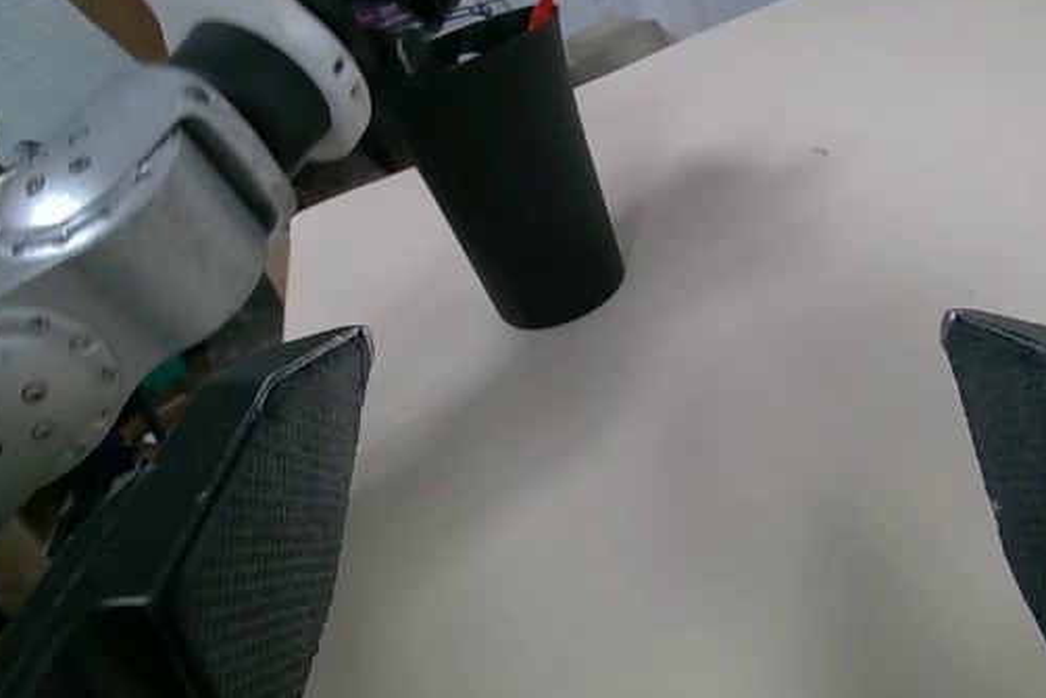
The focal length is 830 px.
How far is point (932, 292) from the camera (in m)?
0.273
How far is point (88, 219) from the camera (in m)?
0.193
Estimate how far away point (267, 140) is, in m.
0.232
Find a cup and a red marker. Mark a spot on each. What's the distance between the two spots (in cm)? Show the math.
Cup: at (513, 171), depth ≈ 30.9 cm
Red marker: at (544, 9), depth ≈ 30.1 cm
Gap in the image plane ≈ 6.0 cm
Depth gap = 30.9 - 30.1 = 0.8 cm
Straight-line distance = √(gap in the image plane² + depth gap²) = √(6.0² + 0.8²) = 6.1 cm
